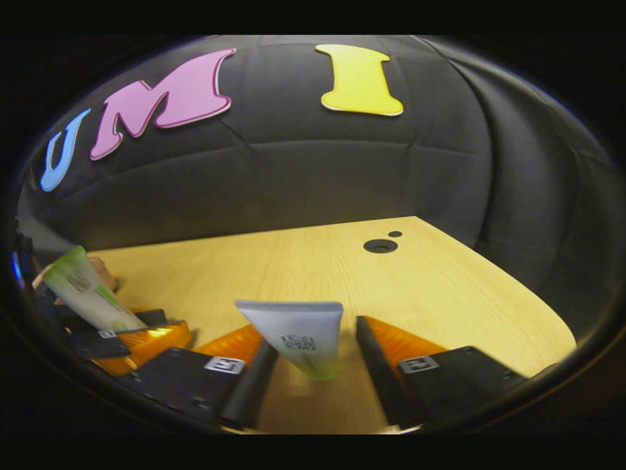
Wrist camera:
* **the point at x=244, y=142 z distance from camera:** 309 millimeters
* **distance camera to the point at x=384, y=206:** 439 millimeters
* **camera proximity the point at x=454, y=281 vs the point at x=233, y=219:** the point at x=454, y=281
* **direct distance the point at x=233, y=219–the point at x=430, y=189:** 478 millimeters
